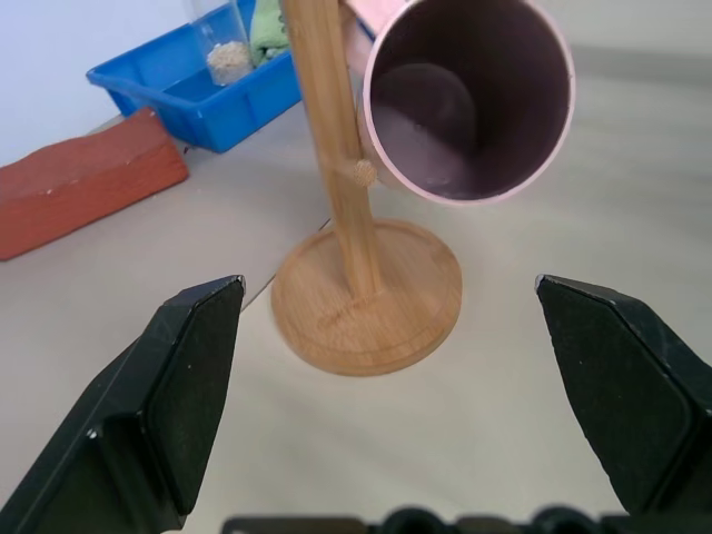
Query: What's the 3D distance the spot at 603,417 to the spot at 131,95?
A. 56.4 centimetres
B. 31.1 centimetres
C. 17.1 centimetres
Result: A.
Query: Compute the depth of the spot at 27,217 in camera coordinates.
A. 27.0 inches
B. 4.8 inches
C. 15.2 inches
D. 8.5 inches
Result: C.
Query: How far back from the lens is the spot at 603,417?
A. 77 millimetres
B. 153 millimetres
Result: A.
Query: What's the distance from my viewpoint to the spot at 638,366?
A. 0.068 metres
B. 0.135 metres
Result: A.
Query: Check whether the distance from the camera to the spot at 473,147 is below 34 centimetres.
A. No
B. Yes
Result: B.
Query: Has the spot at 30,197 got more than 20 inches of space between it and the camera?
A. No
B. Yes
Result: A.
